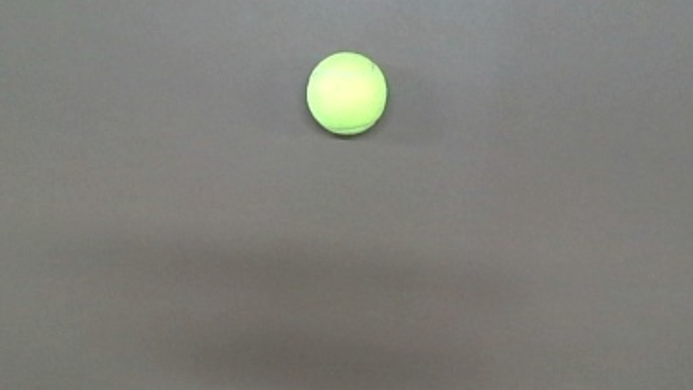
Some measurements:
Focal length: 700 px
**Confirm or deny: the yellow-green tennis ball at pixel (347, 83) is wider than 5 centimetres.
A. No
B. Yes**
B

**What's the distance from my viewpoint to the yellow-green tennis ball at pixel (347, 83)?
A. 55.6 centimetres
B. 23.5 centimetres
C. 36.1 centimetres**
A

